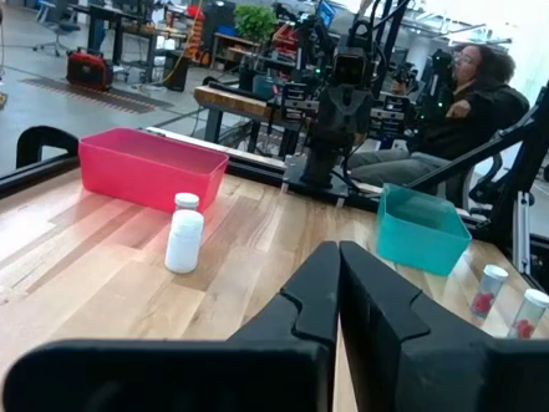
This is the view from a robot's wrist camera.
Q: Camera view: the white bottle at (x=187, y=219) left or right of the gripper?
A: Left.
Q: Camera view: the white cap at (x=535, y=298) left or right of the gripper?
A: Right.
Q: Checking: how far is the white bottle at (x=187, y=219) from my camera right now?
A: 422 millimeters.
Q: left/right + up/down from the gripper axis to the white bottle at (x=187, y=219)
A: Left by 137 millimeters / down by 117 millimeters.
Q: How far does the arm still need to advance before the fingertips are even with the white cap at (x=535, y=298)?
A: 285 millimeters.
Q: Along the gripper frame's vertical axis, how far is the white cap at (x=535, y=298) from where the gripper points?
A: Down by 211 millimeters.
